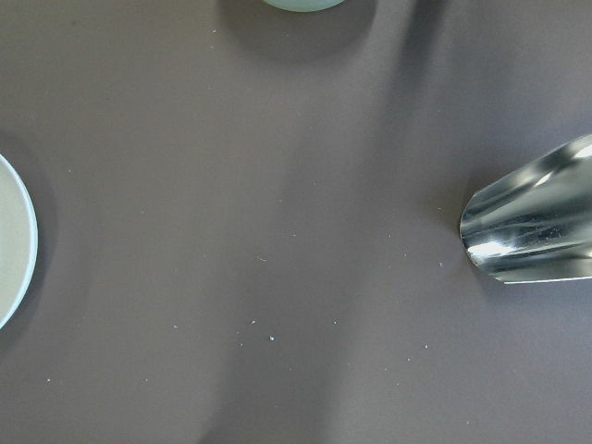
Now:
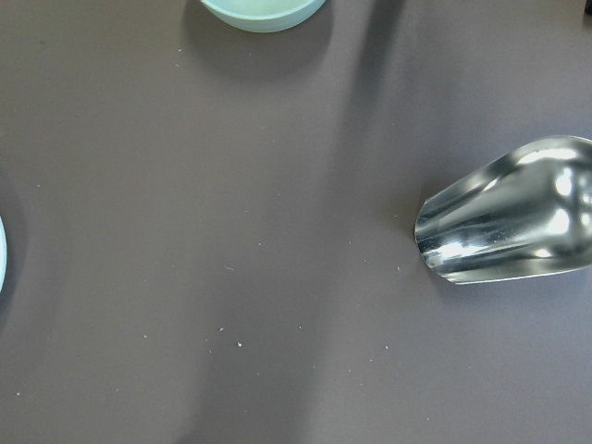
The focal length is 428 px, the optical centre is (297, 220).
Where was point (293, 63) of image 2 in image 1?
[333, 44]
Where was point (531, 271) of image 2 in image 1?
[584, 272]
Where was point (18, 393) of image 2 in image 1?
[48, 379]
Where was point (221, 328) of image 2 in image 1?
[253, 321]
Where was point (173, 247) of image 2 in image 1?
[205, 236]
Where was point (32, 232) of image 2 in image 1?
[63, 217]
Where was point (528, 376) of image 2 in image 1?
[578, 383]
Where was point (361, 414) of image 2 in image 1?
[397, 415]
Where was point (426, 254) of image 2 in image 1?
[472, 251]
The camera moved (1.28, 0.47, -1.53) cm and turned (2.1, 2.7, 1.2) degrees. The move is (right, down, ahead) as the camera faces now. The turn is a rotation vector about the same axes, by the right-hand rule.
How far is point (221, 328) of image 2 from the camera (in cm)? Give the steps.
In image 1: (253, 321)
Lens distortion: small
Without the rotation = (253, 321) rotated by (-2.1, -2.7, -1.2) degrees = (234, 339)
Shift in x = 234 − 221 = 13 px
Pixels from centre = 234 − 297 = -63 px
Depth = (focal length × move right − pixels from centre × move ahead) ÷ shift = (428 × 1.28 − (-63) × (-1.53)) ÷ 13 = (547.84 − 96.39) ÷ 13 = 451.45 ÷ 13 = 34.7 cm
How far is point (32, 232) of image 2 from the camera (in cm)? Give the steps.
In image 1: (63, 217)
Lens distortion: small
Without the rotation = (63, 217) rotated by (-2.1, -2.7, -1.2) degrees = (36, 238)
Shift in y = 238 − 232 = 6 px, too small to triangulate
Estimated depth ≈ 37.2 cm
